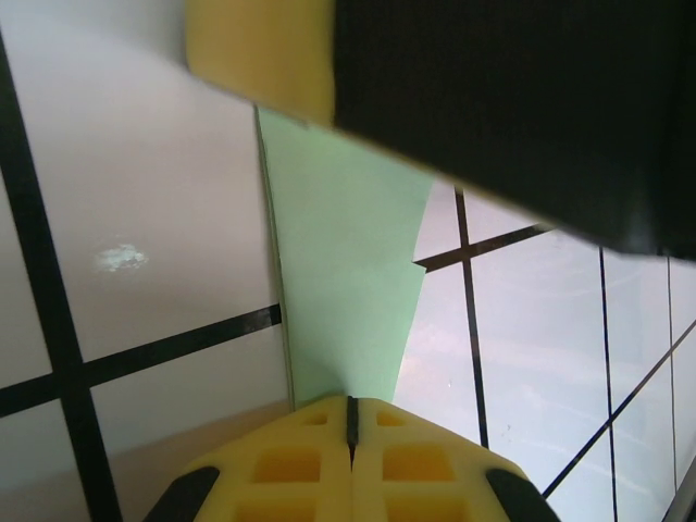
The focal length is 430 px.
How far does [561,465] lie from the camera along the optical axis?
0.559 feet

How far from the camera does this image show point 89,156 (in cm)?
6.5

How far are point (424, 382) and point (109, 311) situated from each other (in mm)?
80

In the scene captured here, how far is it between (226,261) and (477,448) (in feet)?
0.18

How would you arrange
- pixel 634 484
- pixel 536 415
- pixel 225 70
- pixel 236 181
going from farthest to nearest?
pixel 634 484, pixel 536 415, pixel 236 181, pixel 225 70

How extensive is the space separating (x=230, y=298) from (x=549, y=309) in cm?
12.7

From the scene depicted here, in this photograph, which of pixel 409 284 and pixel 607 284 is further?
pixel 607 284

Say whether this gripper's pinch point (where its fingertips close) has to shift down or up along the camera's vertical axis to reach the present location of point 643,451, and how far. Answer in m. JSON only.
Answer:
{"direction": "down", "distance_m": 0.070}

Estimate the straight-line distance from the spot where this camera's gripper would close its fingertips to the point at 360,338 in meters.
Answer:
0.02

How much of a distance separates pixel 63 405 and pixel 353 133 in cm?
5.8

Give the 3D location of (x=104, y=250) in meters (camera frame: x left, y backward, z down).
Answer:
(0.037, -0.066, -0.002)

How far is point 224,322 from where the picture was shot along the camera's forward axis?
0.260 feet

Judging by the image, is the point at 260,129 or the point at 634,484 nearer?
the point at 260,129

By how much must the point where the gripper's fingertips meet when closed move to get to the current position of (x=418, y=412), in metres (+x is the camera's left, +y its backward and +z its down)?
(-0.018, -0.021, 0.006)

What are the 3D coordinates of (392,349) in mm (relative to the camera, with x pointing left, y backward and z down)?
(-11, -107, 21)

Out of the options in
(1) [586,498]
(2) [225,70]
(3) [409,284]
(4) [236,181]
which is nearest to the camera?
(2) [225,70]

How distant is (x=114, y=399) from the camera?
0.07m

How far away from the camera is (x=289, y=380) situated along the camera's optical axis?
0.09m

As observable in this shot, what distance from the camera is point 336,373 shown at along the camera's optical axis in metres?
0.10

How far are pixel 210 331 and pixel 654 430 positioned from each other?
27.6 centimetres

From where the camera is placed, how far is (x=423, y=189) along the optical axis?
0.371ft

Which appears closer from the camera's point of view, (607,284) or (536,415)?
(536,415)

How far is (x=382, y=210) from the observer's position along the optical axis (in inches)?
4.08

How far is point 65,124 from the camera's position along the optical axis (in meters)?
0.06

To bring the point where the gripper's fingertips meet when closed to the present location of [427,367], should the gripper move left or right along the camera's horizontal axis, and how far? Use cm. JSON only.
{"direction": "right", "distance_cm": 2.1}

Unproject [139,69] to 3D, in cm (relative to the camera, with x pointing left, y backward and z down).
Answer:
(3.3, -6.9, -3.1)

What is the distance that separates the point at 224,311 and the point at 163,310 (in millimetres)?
11
